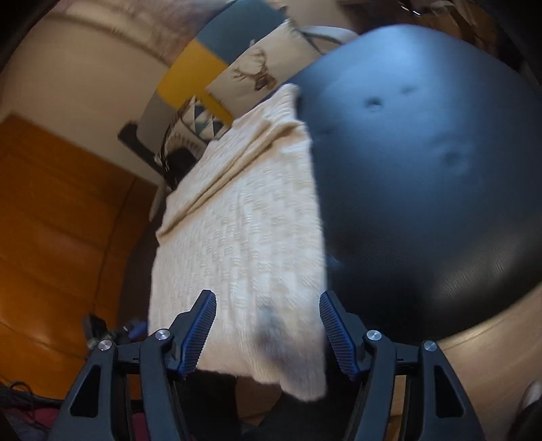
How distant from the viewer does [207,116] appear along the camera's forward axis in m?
0.79

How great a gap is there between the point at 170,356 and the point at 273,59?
88.0 cm

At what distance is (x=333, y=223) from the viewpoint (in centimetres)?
18.5

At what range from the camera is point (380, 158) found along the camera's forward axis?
171mm

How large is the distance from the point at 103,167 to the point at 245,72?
1.33m

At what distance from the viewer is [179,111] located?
803 millimetres

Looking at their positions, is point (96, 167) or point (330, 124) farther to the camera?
point (96, 167)

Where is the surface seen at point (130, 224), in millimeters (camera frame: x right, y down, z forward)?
(-981, -87, 1249)

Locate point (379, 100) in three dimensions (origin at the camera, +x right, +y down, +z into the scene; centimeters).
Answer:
(14.1, -17.1, 19.3)

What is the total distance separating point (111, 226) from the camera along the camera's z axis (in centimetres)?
112.8

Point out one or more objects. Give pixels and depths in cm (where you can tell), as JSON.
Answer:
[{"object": "sweater", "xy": [243, 244]}, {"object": "table", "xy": [423, 170]}, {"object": "black bag", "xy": [180, 159], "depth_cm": 86.2}]

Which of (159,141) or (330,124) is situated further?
(159,141)

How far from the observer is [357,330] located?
0.263 ft

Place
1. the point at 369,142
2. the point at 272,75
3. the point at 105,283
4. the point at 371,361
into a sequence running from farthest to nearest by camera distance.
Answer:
the point at 105,283 → the point at 272,75 → the point at 369,142 → the point at 371,361

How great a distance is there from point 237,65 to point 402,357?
93.5cm

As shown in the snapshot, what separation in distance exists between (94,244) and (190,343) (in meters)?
1.43

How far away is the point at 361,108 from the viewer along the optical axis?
20.8 centimetres

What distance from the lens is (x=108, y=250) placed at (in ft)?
3.47
